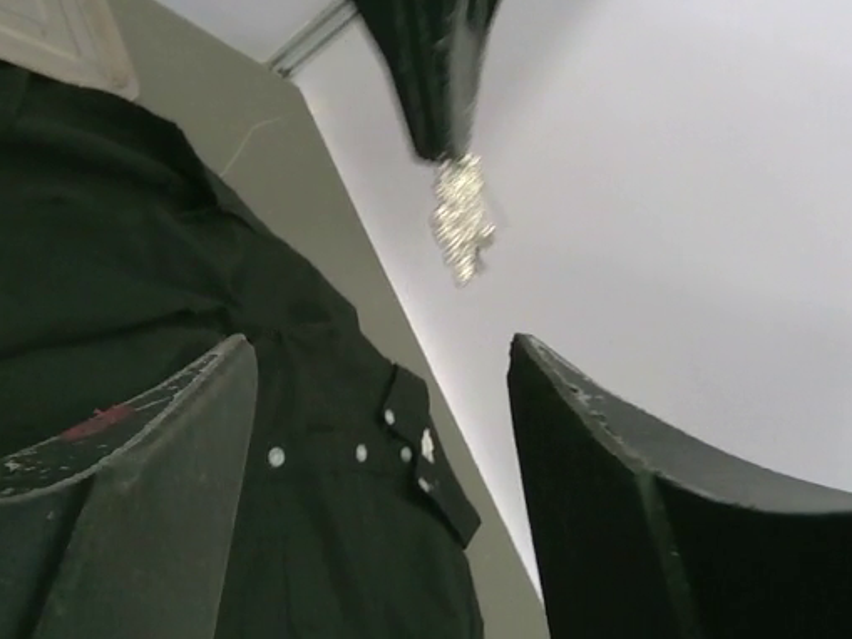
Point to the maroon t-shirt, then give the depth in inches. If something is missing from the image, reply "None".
None
